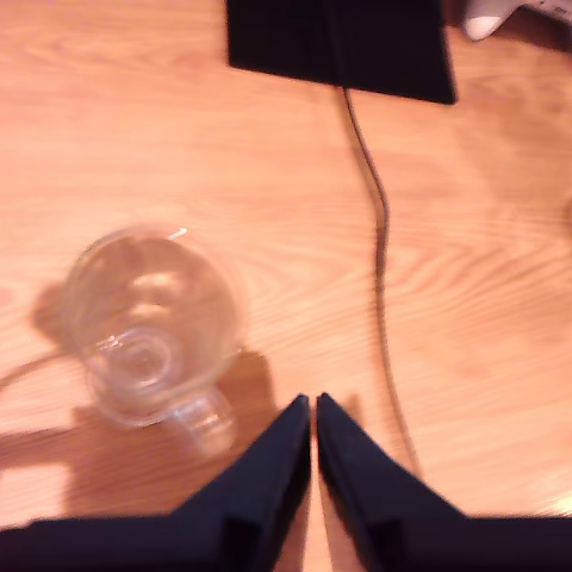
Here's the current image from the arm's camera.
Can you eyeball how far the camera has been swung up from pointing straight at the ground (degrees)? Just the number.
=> 27
